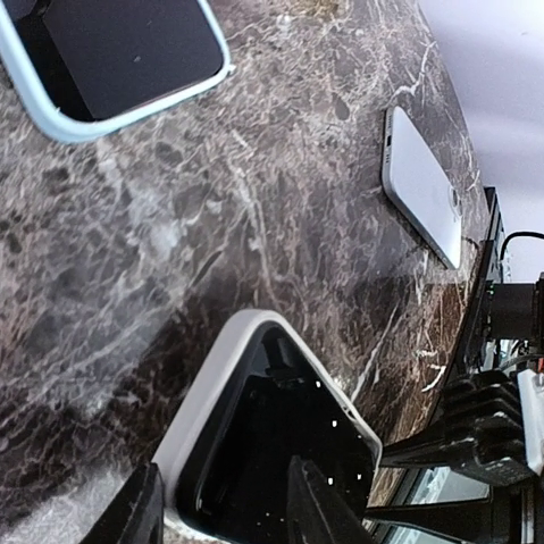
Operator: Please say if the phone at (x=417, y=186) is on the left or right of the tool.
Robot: right
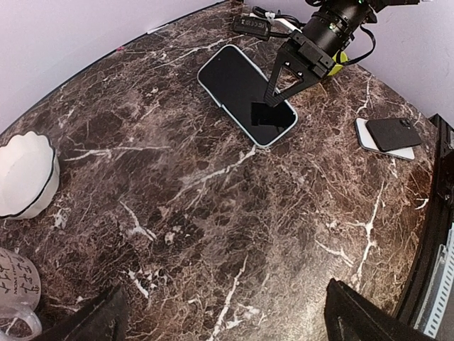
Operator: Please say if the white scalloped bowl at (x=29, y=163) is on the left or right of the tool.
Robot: left
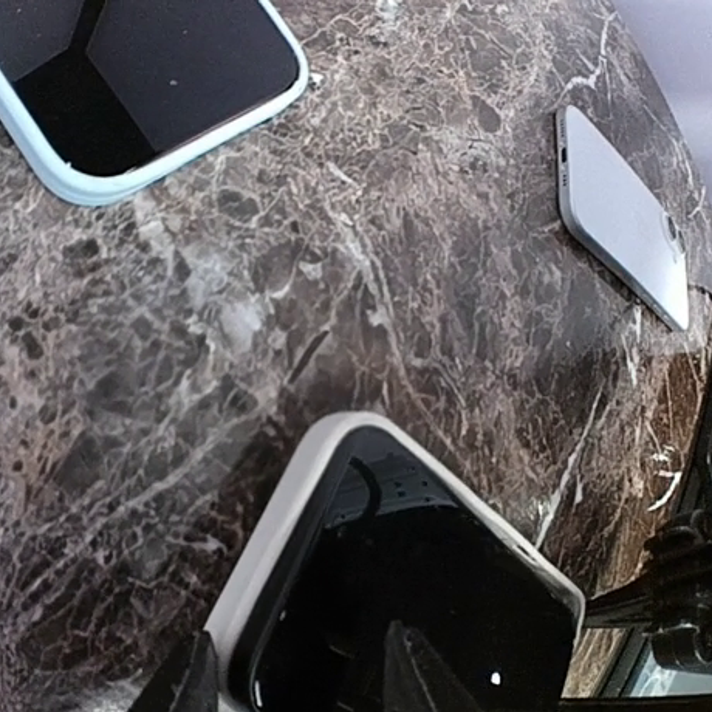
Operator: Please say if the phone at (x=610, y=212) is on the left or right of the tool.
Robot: right
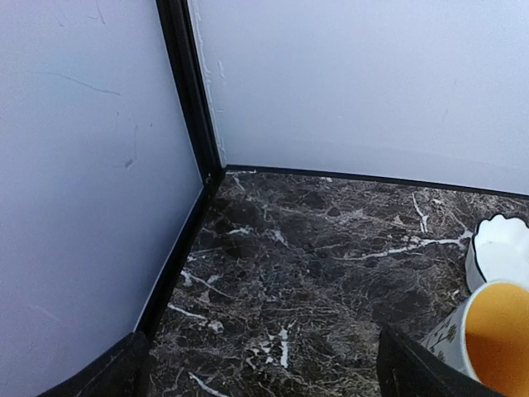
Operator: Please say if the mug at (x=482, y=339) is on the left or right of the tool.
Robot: right
